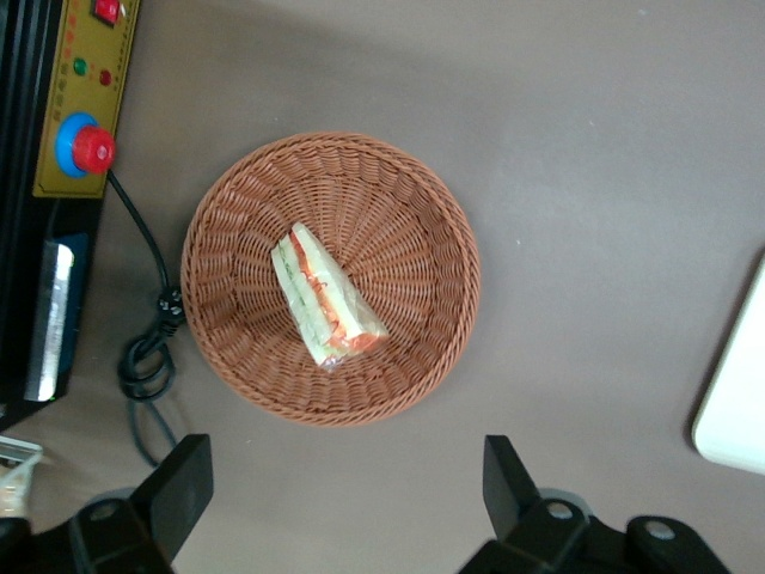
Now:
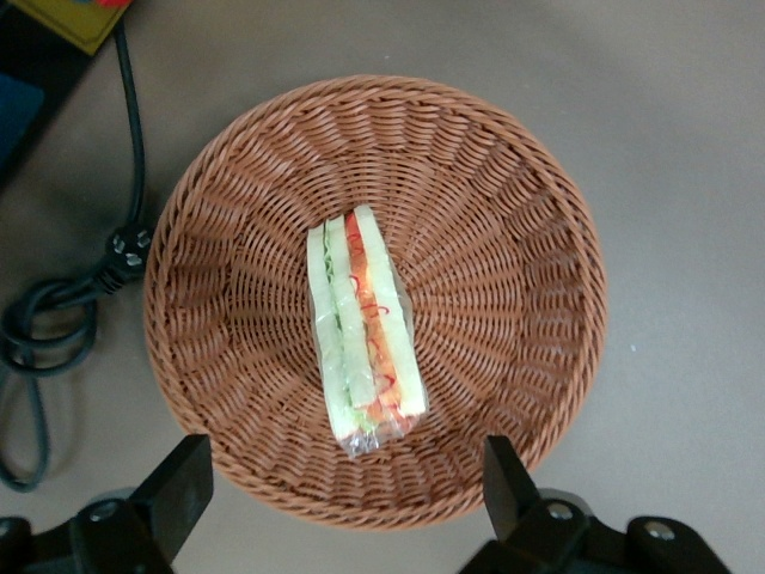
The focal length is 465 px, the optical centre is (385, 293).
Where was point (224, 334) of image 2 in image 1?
[248, 334]
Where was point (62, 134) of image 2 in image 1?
[104, 250]
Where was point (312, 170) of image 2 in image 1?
[259, 211]
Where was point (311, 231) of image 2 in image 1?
[272, 251]
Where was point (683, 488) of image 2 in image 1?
[592, 323]
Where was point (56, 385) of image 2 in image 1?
[164, 403]
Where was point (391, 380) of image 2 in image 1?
[337, 323]
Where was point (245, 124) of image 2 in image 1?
[205, 205]
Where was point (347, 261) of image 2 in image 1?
[297, 262]
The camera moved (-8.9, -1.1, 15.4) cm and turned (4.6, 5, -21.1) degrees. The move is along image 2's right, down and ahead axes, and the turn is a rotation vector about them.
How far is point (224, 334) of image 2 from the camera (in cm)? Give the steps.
In image 1: (248, 334)
Lens distortion: small
Without the rotation = (248, 334) rotated by (-4.6, -5, 21.1) degrees = (190, 311)
Disparity in x = 190 - 224 = -34 px
Pixels from centre = 190 - 385 = -195 px
Depth = (focal length × move right - pixels from centre × move ahead) / disparity = (465 × (-8.9) - (-195) × 15.4) / (-34) = (-4138.5 - (-3003)) / (-34) = -1135.5 / (-34) = 33.4 cm
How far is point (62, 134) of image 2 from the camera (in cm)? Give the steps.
In image 1: (104, 250)
Lens distortion: small
Without the rotation = (104, 250) rotated by (-4.6, -5, 21.1) degrees = (80, 175)
Disparity in y = 175 - 134 = 41 px
Pixels from centre = 175 - 293 = -118 px
Depth = (focal length × move down - pixels from centre × move ahead) / disparity = (465 × (-1.1) - (-118) × 15.4) / 41 = (-511.5 - (-1817.2)) / 41 = 1305.7 / 41 = 31.8 cm
